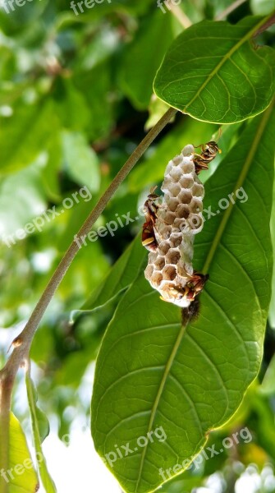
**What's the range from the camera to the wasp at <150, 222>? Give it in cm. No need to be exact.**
I'd say 23cm.

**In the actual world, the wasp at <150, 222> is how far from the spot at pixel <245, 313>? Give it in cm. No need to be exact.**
The distance is about 4cm.

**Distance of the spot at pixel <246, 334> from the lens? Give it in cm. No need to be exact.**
Around 24cm.

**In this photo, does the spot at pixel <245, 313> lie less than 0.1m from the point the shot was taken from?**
no

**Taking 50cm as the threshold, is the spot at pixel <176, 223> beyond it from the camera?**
no

